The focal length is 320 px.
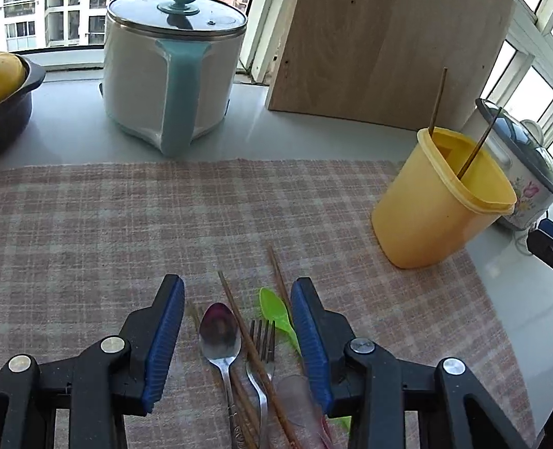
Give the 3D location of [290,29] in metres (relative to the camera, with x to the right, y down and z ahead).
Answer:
(0.027, -0.275, 0.393)

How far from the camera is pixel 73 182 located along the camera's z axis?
0.934 feet

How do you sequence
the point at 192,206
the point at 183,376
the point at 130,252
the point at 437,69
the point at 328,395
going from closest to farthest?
1. the point at 328,395
2. the point at 183,376
3. the point at 130,252
4. the point at 192,206
5. the point at 437,69

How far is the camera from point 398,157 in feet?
1.760

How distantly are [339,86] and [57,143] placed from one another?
17.18 inches

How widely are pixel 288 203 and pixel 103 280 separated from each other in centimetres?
21.9

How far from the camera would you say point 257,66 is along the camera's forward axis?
50.7 cm

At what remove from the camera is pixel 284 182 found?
0.390m

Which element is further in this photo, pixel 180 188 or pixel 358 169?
pixel 358 169

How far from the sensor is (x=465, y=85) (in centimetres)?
59.0

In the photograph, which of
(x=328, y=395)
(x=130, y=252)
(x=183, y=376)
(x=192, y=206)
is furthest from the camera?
(x=192, y=206)

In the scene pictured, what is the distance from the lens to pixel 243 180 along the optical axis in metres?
0.370

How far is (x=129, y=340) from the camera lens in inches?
3.07

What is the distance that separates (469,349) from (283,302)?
0.855ft

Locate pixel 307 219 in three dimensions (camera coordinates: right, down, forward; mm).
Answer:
(35, -6, 367)

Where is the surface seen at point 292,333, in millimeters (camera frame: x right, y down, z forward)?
(16, 96, 270)

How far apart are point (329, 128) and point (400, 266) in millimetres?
262

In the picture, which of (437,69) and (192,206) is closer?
(192,206)

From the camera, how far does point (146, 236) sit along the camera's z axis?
0.931 ft

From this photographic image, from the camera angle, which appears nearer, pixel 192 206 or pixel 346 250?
pixel 192 206

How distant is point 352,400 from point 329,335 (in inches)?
0.86

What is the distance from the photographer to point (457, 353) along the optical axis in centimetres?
32.1

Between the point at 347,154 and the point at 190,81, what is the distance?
0.290 m
